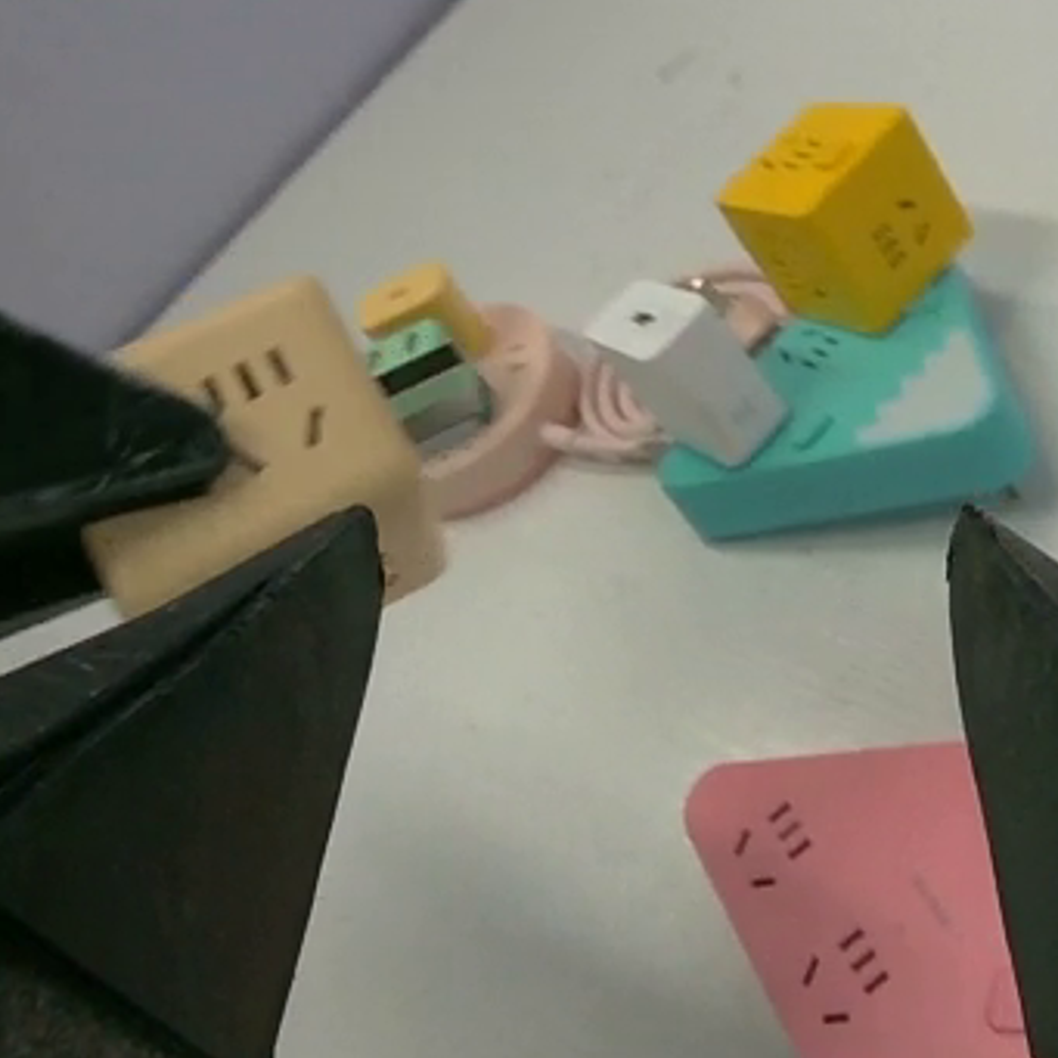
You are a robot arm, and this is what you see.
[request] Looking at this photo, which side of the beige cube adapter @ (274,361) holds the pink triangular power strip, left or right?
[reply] right
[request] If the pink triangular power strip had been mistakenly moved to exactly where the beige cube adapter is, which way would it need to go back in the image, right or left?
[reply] right
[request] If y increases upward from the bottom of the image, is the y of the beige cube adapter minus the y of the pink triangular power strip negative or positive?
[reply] positive
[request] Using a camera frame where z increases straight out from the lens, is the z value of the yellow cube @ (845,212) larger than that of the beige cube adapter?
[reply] yes
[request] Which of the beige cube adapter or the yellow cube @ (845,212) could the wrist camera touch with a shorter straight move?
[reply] the beige cube adapter
